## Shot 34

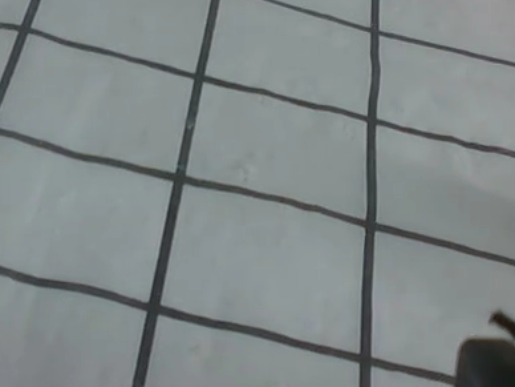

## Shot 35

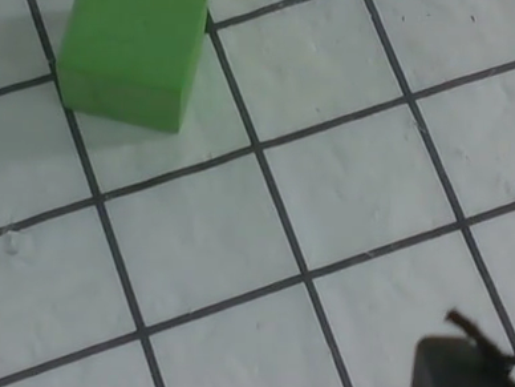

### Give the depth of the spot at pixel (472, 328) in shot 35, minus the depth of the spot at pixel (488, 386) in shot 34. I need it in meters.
0.229 m.

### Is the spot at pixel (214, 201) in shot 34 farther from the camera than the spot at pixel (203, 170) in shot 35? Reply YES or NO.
NO.

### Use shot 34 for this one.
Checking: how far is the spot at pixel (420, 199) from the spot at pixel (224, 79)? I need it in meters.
0.060 m.

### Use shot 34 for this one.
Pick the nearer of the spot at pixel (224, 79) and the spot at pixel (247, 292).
The spot at pixel (247, 292).

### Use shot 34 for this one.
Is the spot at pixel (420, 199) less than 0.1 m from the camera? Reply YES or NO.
NO.

